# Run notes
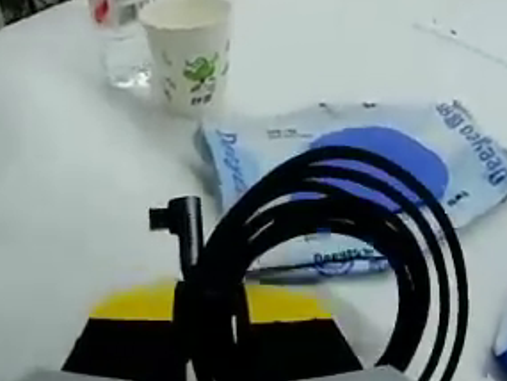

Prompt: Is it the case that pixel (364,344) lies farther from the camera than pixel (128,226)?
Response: nope

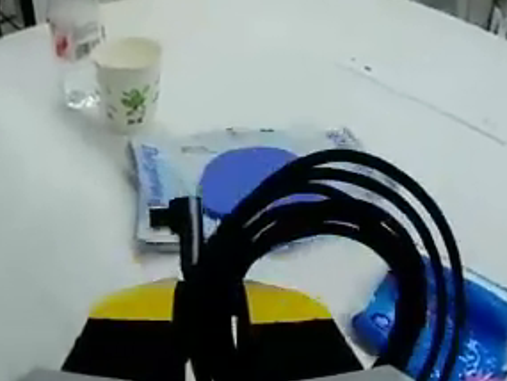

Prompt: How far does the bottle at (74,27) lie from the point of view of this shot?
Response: Its depth is about 31.8 cm.

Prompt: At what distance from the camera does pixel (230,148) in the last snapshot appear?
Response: 34.3 cm or so.

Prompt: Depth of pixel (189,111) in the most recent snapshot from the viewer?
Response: Pixel (189,111) in the most recent snapshot sits about 40.8 cm away.

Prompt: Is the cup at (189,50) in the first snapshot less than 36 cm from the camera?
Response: yep

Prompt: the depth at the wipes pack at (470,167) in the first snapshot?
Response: Depth: 23.9 cm.

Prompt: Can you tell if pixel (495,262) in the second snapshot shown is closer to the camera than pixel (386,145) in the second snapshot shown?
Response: yep

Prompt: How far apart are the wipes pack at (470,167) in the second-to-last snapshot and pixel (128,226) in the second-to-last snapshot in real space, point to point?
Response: Roughly 23.5 cm in a straight line.

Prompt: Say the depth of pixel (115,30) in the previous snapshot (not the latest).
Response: 27.7 cm.

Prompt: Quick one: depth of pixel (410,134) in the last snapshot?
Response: Somewhere near 41.6 cm.

